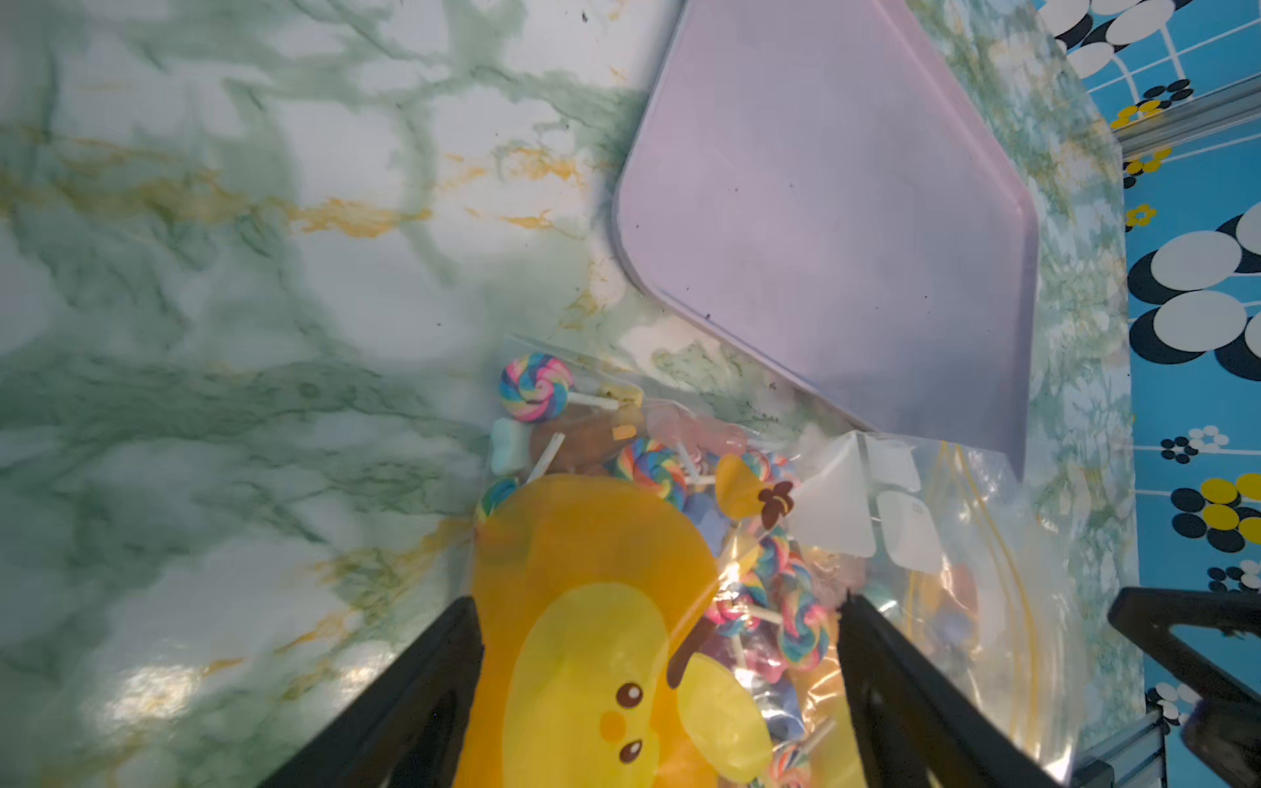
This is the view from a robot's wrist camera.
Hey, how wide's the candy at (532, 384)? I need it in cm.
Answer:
2.6 cm
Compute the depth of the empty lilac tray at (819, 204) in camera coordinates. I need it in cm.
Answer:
26.1 cm
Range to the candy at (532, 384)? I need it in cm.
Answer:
15.9 cm
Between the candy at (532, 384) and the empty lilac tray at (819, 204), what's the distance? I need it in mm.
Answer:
199 mm
